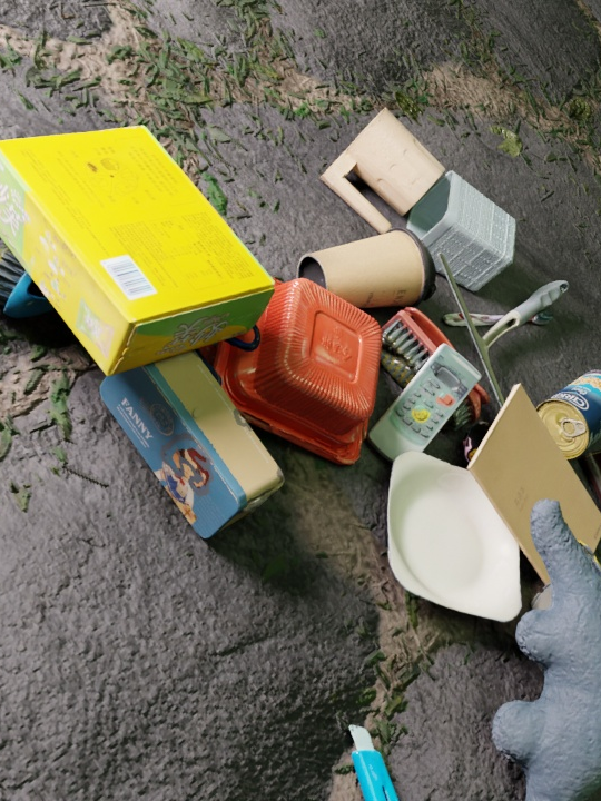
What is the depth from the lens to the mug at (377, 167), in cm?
123.4
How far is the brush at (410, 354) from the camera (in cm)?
112.2
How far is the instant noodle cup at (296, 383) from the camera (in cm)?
100.1
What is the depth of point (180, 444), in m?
0.858
